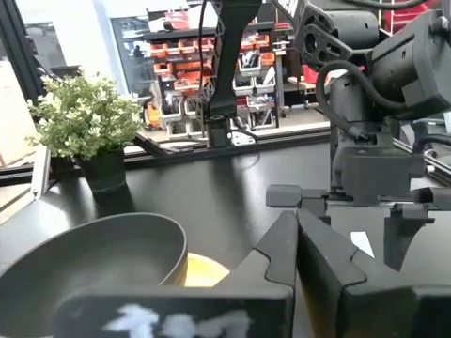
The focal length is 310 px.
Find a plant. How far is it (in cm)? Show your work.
Position in the image: (88, 125)
Edge pixels: (81, 157), (86, 75)
Apparent span = sqrt((86 - 81)**2 + (157 - 75)**2) = 82 px
Real span ~ 13.5 cm
Distance = focal length * real span / apparent span = 310 * 13.5 / 82 = 51.0 cm
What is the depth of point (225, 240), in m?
0.392
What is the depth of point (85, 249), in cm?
29.3
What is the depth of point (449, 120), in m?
1.751
